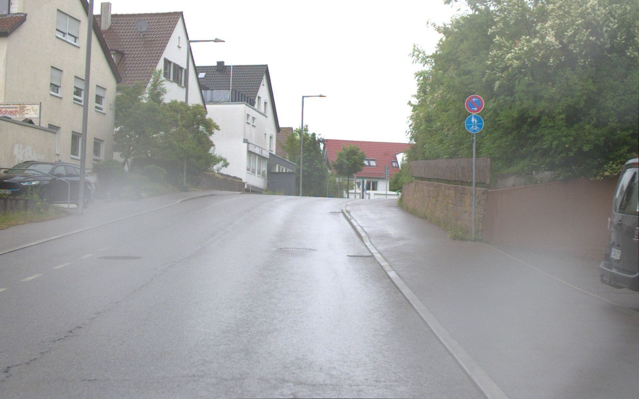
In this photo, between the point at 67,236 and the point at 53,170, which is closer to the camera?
the point at 67,236

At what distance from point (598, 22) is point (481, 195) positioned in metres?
4.81

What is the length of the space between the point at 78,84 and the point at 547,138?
32.5 metres

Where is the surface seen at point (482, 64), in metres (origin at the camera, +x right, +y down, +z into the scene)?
(3.96, -3.14, 27.45)

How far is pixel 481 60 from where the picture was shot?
27543mm

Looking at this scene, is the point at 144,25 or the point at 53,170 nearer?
the point at 53,170

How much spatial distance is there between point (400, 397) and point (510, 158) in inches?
826

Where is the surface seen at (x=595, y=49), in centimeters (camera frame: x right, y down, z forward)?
(610, -318, 2502)

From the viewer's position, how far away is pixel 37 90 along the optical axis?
49801 millimetres

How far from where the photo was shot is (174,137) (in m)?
56.6

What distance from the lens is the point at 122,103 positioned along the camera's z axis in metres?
58.2

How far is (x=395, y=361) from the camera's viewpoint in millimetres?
9501

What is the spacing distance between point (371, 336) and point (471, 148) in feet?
69.3

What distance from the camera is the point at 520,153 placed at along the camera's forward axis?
26.5 m

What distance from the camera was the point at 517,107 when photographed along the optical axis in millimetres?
25865

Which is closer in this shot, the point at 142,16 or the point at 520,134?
the point at 520,134

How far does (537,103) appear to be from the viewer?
24.7 meters

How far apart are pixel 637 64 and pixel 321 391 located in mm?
19254

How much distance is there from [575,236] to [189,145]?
3424 cm

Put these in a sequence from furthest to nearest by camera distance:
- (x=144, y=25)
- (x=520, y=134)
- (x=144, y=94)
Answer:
(x=144, y=25), (x=144, y=94), (x=520, y=134)

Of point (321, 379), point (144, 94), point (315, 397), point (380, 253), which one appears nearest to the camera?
point (315, 397)

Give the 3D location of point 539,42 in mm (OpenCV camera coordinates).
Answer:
(4807, -3285, 24657)

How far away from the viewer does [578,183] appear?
24.9m
